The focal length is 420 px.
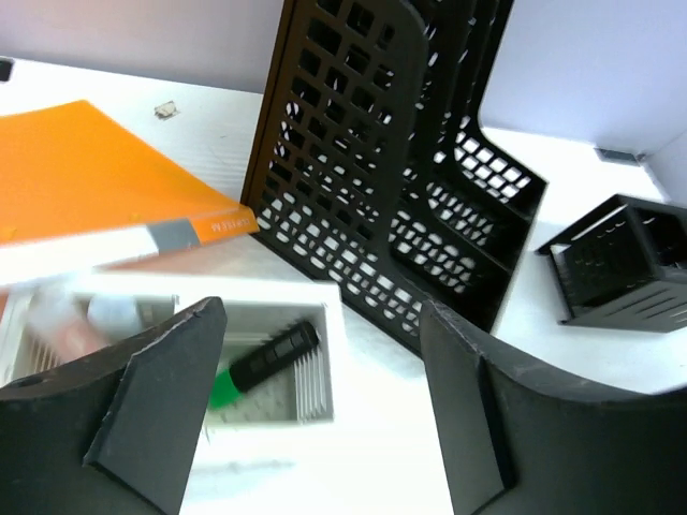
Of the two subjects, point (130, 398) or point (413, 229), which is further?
point (413, 229)

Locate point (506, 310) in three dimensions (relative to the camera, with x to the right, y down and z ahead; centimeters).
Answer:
(20.6, 5.9, 50.6)

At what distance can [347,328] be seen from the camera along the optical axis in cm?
42.7

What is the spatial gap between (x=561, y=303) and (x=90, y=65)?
643 millimetres

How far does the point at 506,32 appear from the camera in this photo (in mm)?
540

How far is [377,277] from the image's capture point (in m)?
0.383

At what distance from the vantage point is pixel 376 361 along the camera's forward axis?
420 mm

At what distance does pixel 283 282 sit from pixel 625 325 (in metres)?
0.492

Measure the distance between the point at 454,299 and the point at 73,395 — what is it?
0.444m

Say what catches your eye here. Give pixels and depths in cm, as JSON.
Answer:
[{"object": "green cap", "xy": [223, 391], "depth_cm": 31.2}, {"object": "tray", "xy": [322, 355], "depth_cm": 27.8}]

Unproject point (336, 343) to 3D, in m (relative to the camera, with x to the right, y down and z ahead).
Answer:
(0.001, 0.053, 0.272)

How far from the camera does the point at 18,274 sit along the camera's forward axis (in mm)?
211

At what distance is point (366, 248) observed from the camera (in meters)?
0.363

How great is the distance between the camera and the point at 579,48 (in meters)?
0.583

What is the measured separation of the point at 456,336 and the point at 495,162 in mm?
497

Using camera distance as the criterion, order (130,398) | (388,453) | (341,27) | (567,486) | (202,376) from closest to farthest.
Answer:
(567,486)
(130,398)
(202,376)
(341,27)
(388,453)

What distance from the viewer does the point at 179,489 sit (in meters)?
0.112

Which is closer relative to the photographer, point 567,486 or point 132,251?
point 567,486
